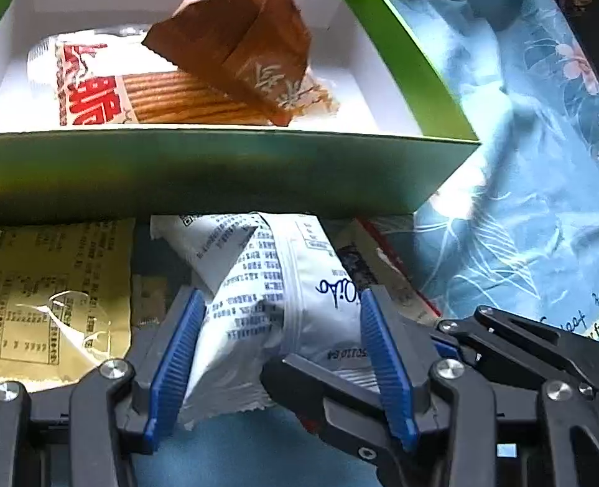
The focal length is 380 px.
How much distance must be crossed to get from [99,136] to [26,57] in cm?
17.2

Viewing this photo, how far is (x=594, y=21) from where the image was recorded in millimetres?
536

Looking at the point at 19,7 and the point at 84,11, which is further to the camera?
the point at 84,11

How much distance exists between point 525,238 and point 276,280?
244 mm

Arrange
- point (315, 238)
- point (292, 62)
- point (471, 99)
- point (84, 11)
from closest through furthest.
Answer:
point (315, 238)
point (292, 62)
point (84, 11)
point (471, 99)

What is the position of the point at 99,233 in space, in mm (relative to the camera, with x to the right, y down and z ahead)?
(-87, -3, 150)

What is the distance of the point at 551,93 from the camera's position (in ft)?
1.570

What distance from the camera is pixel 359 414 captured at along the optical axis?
97mm

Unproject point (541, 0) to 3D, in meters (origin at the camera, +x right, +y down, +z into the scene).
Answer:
(0.435, -0.408, 0.468)

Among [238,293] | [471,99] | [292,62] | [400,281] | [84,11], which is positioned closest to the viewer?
[238,293]

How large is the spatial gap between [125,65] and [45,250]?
3.70 inches

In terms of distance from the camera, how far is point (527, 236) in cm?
27.0

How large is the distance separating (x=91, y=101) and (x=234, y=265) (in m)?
0.102

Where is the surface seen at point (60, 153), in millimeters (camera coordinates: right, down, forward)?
(-85, -30, 114)

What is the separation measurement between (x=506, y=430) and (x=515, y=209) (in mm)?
261

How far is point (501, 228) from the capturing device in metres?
0.262

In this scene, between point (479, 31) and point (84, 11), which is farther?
point (479, 31)

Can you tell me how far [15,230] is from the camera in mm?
134

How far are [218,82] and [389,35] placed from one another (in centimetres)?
15.5

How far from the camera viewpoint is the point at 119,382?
7.3cm

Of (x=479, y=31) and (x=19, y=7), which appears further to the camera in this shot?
(x=479, y=31)

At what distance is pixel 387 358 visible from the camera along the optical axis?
90mm

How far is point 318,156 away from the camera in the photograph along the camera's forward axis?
0.154 m
